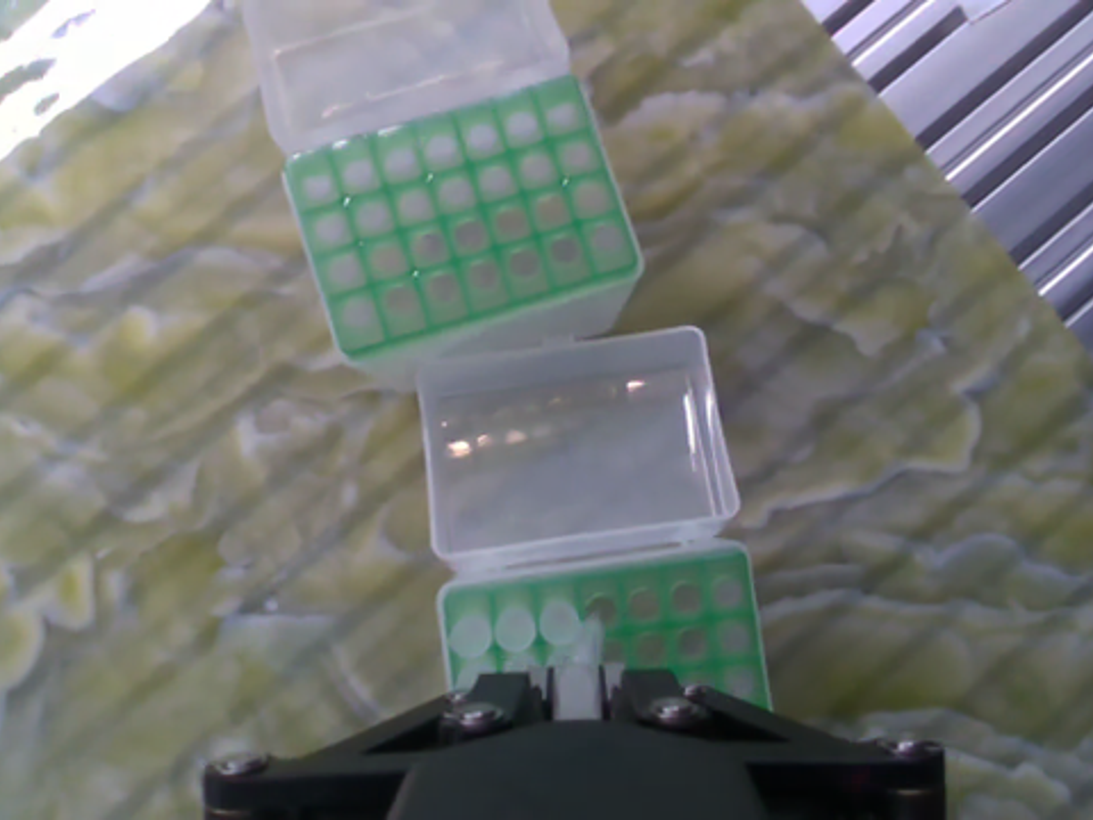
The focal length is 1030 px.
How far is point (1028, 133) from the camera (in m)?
0.562
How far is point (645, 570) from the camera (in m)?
0.409
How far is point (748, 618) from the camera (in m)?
0.408
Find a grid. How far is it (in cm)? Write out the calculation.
Pixel: (458, 208)
Edge pixels: (312, 263), (608, 172)
Size in pixels = sqrt((608 - 312)**2 + (263 - 172)**2) = 310 px
Actual size ~ 12.1 cm
Depth = focal length * actual size / size in pixels = 1030 * 12.1 / 310 = 40.2 cm
